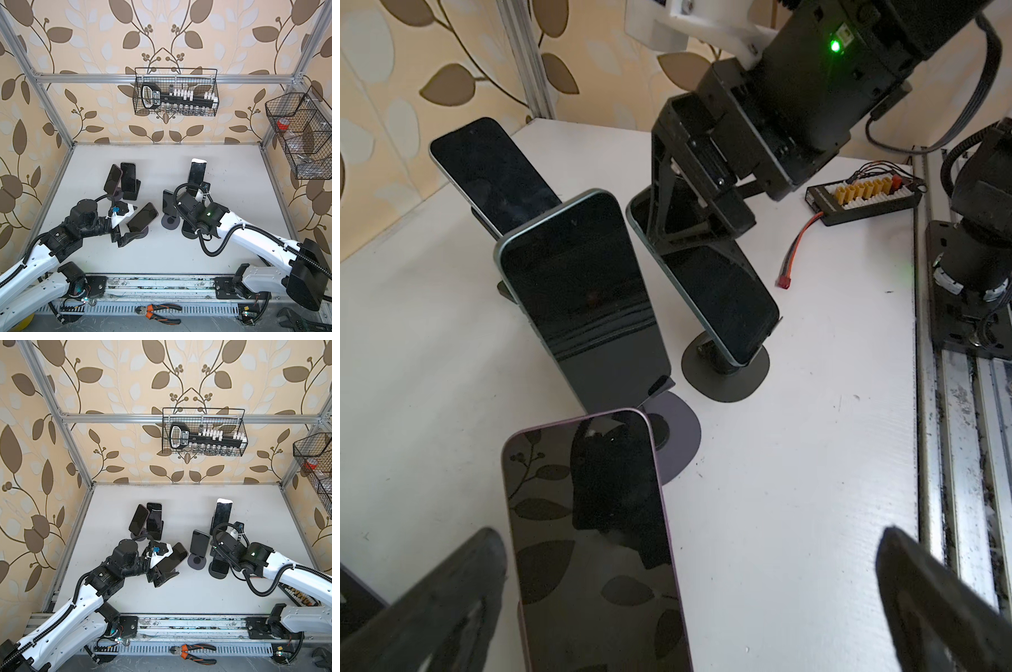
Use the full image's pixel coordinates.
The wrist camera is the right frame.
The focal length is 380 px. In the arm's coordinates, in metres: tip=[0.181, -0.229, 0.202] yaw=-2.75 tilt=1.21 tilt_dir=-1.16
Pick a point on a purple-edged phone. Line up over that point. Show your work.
Purple-edged phone: at (591, 540)
Spot straight below the gripper: (709, 639)
Error right in the image ~ -0.051 m
Error up in the image ~ 0.023 m
Image right, in the arm's axes = (cos(yaw), sin(yaw)) = (cos(-2.75), sin(-2.75)) = (-0.924, -0.382)
Image up, in the arm's axes = (-sin(yaw), cos(yaw)) = (0.382, -0.924)
Move = error right * image right + error up * image up = -0.051 * (-0.924, -0.382) + 0.023 * (0.382, -0.924) = (0.056, -0.002) m
New position = tip + move = (0.181, -0.229) + (0.056, -0.002) = (0.237, -0.231) m
Length of the move = sqrt(0.056**2 + (-0.002)**2) = 0.056 m
Lined up before the move (within 0.02 m)? 0.056 >= 0.02, so no
